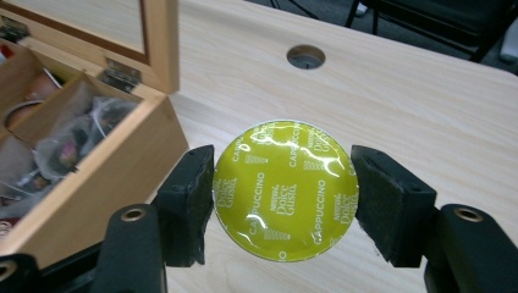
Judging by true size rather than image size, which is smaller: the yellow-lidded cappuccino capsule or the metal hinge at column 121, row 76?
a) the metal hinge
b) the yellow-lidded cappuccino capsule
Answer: a) the metal hinge
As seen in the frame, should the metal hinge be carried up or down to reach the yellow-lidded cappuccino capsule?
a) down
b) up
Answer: a) down
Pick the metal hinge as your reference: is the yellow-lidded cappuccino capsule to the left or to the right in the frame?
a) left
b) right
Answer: b) right
